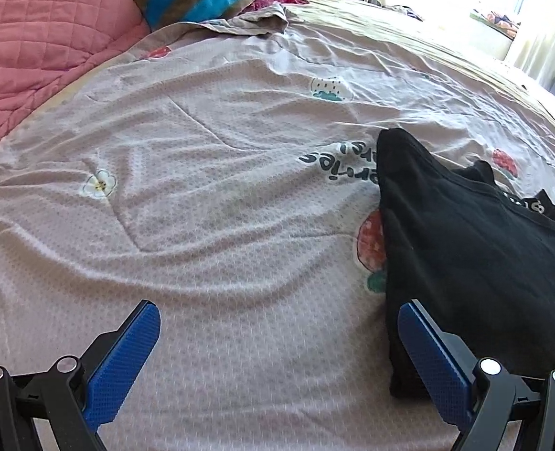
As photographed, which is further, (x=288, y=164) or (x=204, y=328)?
(x=288, y=164)

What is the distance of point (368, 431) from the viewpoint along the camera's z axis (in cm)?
12.4

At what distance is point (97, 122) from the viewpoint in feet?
0.831

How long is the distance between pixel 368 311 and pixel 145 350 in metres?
0.132

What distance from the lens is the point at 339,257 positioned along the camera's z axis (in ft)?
0.660

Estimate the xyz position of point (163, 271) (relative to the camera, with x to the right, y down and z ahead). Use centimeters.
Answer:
(-7.0, 2.8, 17.1)

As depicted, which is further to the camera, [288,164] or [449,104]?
[449,104]

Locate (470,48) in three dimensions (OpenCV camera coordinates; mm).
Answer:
(978, -896, 1050)

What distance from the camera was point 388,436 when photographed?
12.2 centimetres

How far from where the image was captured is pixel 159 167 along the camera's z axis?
9.06 inches

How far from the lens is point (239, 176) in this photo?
23.5 cm

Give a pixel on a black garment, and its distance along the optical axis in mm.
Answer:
[488,263], 178 mm

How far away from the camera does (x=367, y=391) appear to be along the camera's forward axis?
14.0cm

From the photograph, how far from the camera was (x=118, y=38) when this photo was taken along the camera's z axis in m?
0.406

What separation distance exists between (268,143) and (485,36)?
2.934m

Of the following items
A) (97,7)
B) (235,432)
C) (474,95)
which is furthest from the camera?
(474,95)

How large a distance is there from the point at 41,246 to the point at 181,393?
14.4 cm

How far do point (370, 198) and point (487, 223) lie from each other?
0.113 meters

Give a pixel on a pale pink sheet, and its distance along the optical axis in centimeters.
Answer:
(206, 187), 22.2 centimeters
